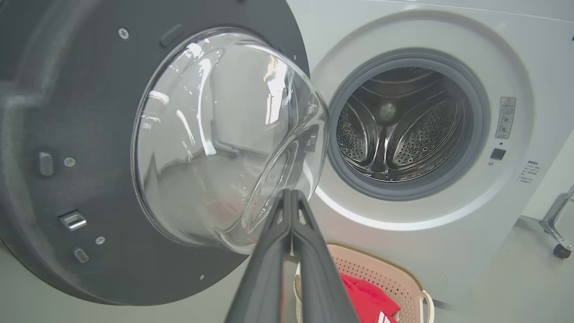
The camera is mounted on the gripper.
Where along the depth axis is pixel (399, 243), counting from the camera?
57.6 cm, roughly.
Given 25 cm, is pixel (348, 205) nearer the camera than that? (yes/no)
no
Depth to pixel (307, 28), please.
42.3 cm from the camera.
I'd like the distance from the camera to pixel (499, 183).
43.4 cm from the camera.
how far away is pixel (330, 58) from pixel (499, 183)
43.1 cm or so.
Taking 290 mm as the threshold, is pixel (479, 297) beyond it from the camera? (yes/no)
yes
